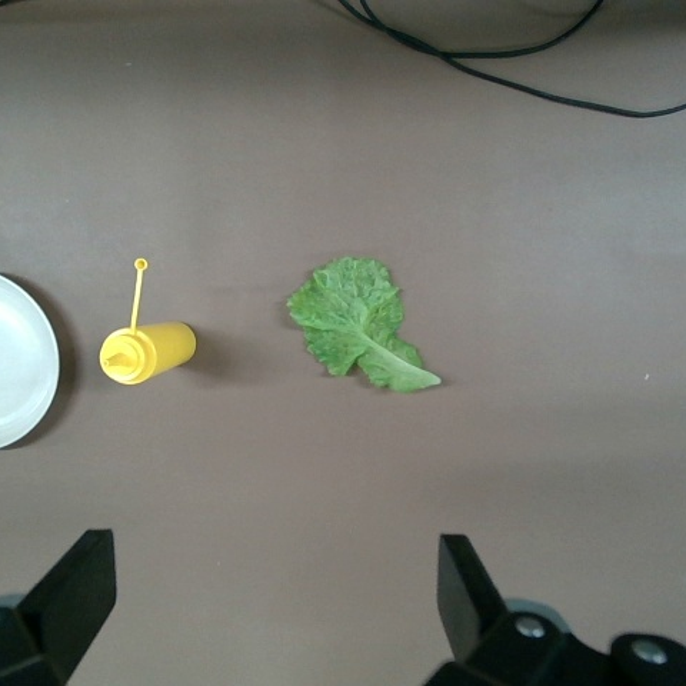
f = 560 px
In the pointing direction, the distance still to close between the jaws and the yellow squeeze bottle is 29.1 cm.
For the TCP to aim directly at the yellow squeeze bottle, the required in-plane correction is 13.5 cm to the left and 1.9 cm up.
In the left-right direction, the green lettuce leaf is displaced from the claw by 4.5 cm to the right.
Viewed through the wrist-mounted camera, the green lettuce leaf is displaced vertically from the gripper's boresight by 5.0 cm up.
